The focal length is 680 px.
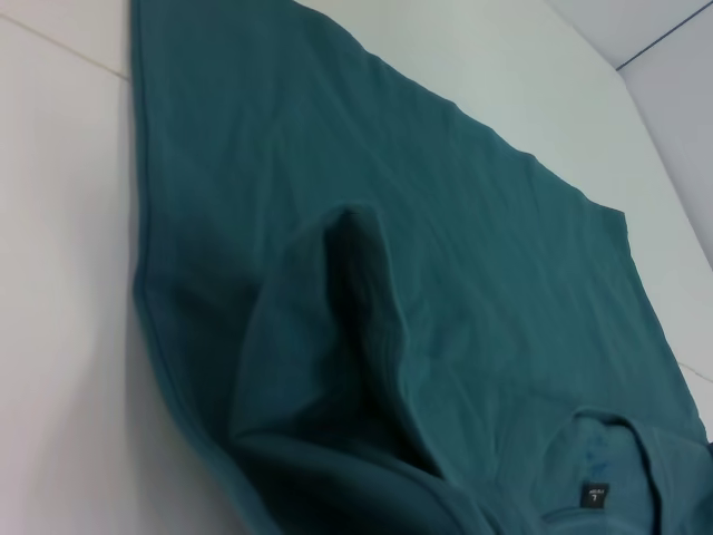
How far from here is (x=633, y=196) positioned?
2.572 feet

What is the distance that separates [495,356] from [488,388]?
27mm

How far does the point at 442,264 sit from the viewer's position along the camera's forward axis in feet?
1.32

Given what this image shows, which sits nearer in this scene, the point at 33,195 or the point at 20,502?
the point at 20,502

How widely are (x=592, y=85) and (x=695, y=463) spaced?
0.56 meters

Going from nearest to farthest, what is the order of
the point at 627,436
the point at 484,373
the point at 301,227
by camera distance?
the point at 301,227
the point at 484,373
the point at 627,436

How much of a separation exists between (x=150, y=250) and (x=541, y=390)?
25.9 centimetres

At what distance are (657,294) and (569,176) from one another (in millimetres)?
146

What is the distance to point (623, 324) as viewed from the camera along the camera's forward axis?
1.827 ft

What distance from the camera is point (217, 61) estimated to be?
34.4cm

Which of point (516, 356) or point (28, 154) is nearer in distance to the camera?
point (28, 154)

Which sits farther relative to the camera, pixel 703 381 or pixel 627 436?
pixel 703 381

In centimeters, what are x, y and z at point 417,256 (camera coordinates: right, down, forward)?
(3.9, -0.9, 38.5)

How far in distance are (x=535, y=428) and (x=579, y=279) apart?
19.3 cm

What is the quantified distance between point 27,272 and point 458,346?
0.23 m

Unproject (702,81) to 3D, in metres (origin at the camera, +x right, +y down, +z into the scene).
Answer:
(0.489, -0.264, 0.950)

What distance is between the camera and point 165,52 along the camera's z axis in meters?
0.32

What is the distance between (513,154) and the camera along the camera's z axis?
0.57 metres

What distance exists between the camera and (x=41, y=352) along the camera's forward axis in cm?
21.1

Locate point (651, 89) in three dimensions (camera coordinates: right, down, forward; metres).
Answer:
(0.444, -0.269, 1.010)

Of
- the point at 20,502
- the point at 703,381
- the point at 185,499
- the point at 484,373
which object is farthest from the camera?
the point at 703,381

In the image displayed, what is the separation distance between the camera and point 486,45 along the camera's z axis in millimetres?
669

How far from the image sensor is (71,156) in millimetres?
255
